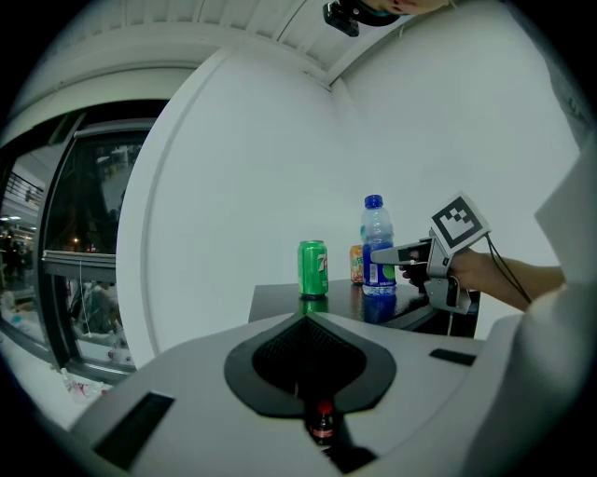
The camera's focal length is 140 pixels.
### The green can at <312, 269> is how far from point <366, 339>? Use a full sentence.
The 3D distance between point <366, 339> and the green can at <312, 269> comes to 21 centimeters.

